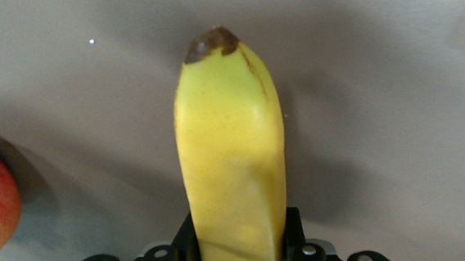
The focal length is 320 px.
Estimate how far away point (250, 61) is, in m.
0.09
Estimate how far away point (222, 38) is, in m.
0.09
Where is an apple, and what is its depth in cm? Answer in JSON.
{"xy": [10, 194], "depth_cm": 16.0}
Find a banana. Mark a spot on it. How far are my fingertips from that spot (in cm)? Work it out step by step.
Where the fingertips would meet: at (244, 225), depth ~ 16.4 cm
Banana: at (227, 114), depth ~ 9.4 cm
Ahead = object depth - fingertip depth = 9.4 - 16.4 = -7.0 cm
Right of the fingertips ~ 0.0 cm
Down from the fingertips ~ -6.0 cm
Straight-line distance = sqrt(ahead**2 + right**2 + down**2) = sqrt((-7.0)**2 + 0.0**2 + (-6.0)**2) = 9.2 cm
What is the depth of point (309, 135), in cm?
14.5
